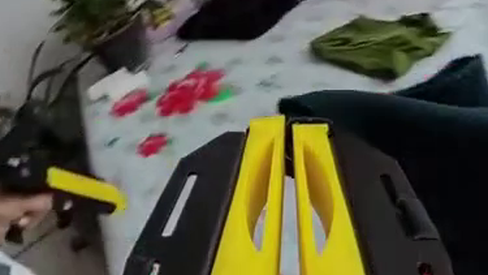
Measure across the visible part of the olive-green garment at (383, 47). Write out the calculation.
Physical size ≈ 28.9 cm
Edges: (313, 51), (440, 45)
Size in the image = √((440 - 313)² + (51 - 45)²) = 127 px
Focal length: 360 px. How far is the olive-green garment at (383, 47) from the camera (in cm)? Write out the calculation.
Distance from the camera = focal length · physical size / size in the image = 360 · 28.9 / 127 = 81.9 cm
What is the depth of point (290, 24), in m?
1.043
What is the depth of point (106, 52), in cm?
102.1
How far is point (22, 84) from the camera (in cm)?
135.2
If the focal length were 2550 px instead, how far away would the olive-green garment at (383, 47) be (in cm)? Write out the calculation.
Distance from the camera = focal length · physical size / size in the image = 2550 · 28.9 / 127 = 580.3 cm
